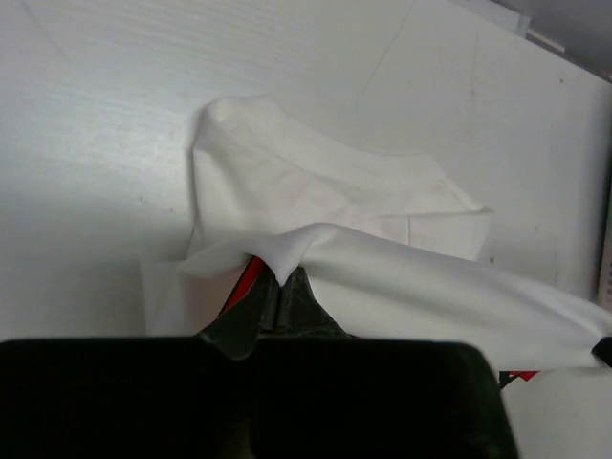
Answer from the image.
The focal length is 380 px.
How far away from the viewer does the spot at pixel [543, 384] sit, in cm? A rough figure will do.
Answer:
~43 cm.
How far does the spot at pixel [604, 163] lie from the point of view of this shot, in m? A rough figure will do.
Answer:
~0.44 m.
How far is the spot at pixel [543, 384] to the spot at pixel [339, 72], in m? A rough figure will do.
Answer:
~0.42 m.
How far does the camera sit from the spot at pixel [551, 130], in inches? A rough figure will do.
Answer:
~15 in.
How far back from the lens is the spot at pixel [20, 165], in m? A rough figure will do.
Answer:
~0.20 m.
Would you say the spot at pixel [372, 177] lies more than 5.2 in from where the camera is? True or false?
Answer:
True.
